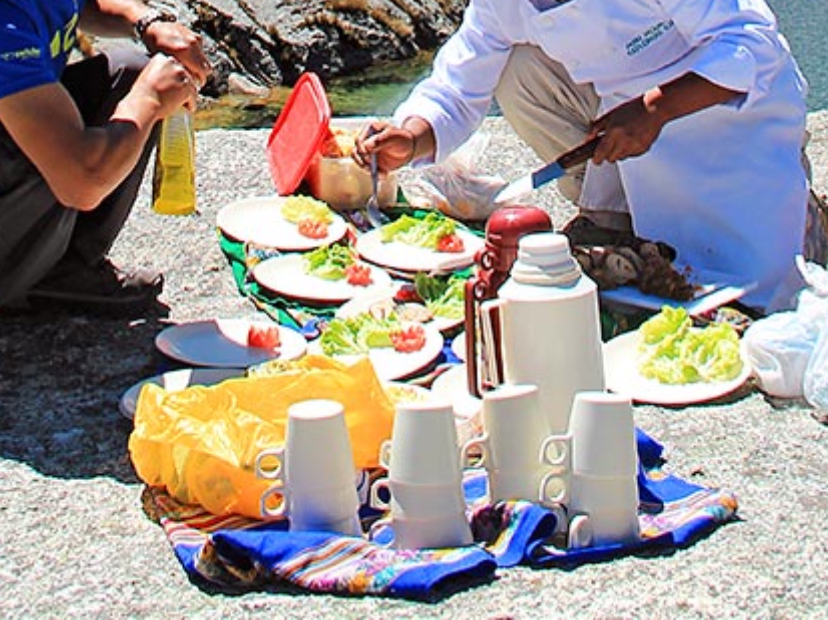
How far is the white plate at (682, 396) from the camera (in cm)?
407.8
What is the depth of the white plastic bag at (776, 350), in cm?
404.3
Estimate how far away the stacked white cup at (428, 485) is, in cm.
311.3
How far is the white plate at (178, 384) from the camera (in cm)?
409.4
